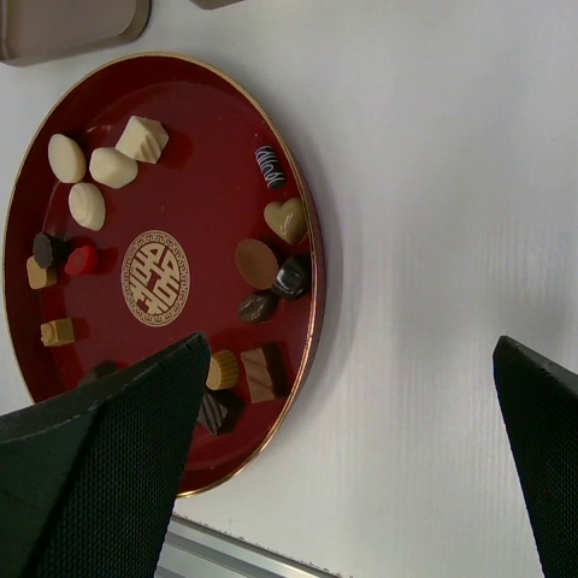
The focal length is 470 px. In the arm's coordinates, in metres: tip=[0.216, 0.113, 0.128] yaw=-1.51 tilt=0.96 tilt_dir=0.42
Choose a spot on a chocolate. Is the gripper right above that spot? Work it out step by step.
Chocolate: at (255, 310)
Spot straight below the gripper: (450, 323)
Error right in the image ≈ -0.117 m
Error up in the image ≈ 0.005 m
Image right, in the arm's axes = (cos(yaw), sin(yaw)) = (cos(-1.51), sin(-1.51)) = (0.061, -0.998)
Image up, in the arm's axes = (-sin(yaw), cos(yaw)) = (0.998, 0.061)
Move = error right * image right + error up * image up = -0.117 * (0.061, -0.998) + 0.005 * (0.998, 0.061) = (-0.002, 0.117) m
New position = tip + move = (0.216, 0.113) + (-0.002, 0.117) = (0.214, 0.230) m
Length of the move = sqrt((-0.002)^2 + 0.117^2) = 0.117 m
Lined up (within 0.02 m)? 0.117 >= 0.02, so no
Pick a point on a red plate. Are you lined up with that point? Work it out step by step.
Red plate: at (205, 195)
Spot straight below the gripper: (450, 323)
Error right in the image ≈ -0.166 m
Error up in the image ≈ 0.081 m
Image right, in the arm's axes = (cos(yaw), sin(yaw)) = (cos(-1.51), sin(-1.51)) = (0.061, -0.998)
Image up, in the arm's axes = (-sin(yaw), cos(yaw)) = (0.998, 0.061)
Move = error right * image right + error up * image up = -0.166 * (0.061, -0.998) + 0.081 * (0.998, 0.061) = (0.071, 0.171) m
New position = tip + move = (0.216, 0.113) + (0.071, 0.171) = (0.287, 0.284) m
Length of the move = sqrt(0.071^2 + 0.171^2) = 0.185 m
Lined up (within 0.02 m)? 0.185 >= 0.02, so no
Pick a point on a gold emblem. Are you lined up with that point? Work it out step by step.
Gold emblem: at (154, 270)
Spot straight below the gripper: (450, 323)
Error right in the image ≈ -0.217 m
Error up in the image ≈ 0.031 m
Image right, in the arm's axes = (cos(yaw), sin(yaw)) = (cos(-1.51), sin(-1.51)) = (0.061, -0.998)
Image up, in the arm's axes = (-sin(yaw), cos(yaw)) = (0.998, 0.061)
Move = error right * image right + error up * image up = -0.217 * (0.061, -0.998) + 0.031 * (0.998, 0.061) = (0.018, 0.218) m
New position = tip + move = (0.216, 0.113) + (0.018, 0.218) = (0.234, 0.331) m
Length of the move = sqrt(0.018^2 + 0.218^2) = 0.219 m
Lined up (within 0.02 m)? 0.219 >= 0.02, so no
